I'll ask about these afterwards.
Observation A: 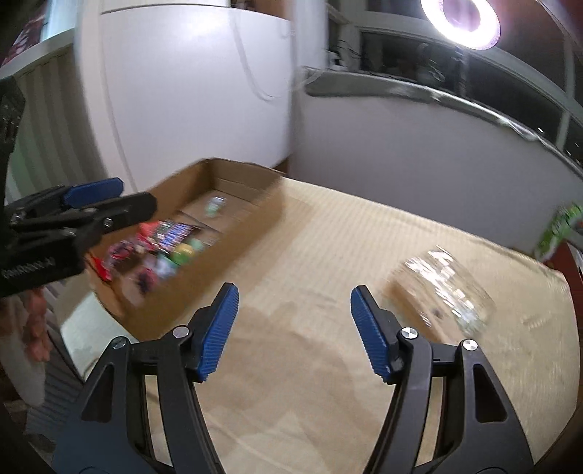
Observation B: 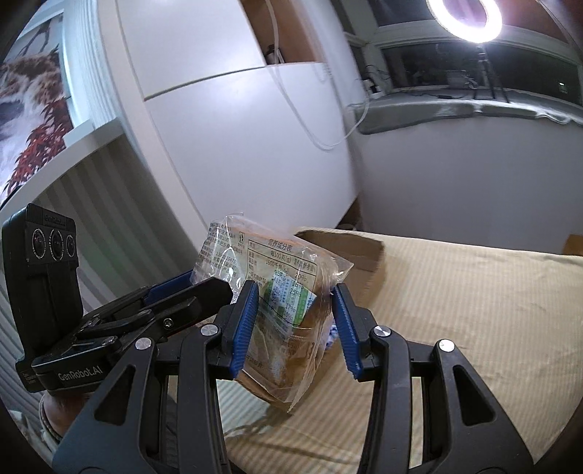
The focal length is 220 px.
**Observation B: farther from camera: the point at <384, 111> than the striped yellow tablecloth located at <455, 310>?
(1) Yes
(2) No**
1

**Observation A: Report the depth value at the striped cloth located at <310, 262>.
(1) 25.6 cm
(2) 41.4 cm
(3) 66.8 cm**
1

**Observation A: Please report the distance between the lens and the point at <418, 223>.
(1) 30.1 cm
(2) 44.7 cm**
1

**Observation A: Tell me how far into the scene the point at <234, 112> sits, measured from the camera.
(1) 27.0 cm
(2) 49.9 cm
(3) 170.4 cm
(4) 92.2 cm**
2

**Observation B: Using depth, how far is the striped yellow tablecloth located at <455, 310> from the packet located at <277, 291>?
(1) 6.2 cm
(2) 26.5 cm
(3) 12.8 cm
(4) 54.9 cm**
2

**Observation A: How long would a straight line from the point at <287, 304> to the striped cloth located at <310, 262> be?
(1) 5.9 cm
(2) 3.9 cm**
1

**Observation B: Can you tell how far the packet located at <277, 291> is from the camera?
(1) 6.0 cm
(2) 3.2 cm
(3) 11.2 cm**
3

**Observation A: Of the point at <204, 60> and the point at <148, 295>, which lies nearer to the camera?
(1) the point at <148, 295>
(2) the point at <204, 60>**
1

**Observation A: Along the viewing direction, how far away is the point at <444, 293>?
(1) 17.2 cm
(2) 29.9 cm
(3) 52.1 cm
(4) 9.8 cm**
1

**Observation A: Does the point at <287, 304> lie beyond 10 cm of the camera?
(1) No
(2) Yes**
2

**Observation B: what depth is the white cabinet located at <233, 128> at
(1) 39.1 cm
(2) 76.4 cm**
1

